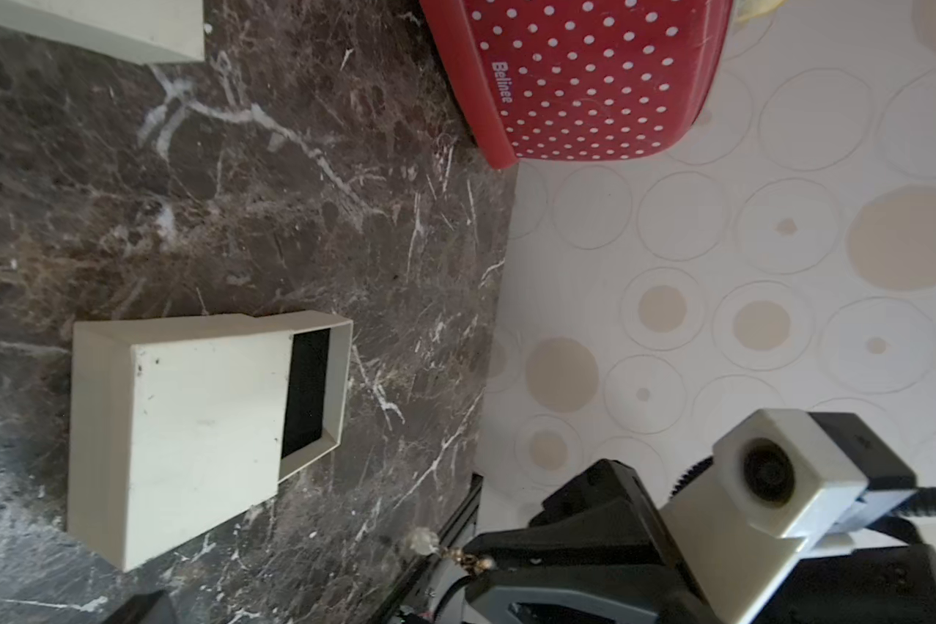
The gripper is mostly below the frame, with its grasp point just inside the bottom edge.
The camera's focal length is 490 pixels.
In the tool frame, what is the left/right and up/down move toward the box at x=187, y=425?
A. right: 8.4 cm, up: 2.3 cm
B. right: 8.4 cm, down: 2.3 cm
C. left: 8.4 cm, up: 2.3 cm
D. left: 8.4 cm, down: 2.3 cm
D
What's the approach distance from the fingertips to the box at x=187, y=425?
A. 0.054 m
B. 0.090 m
B
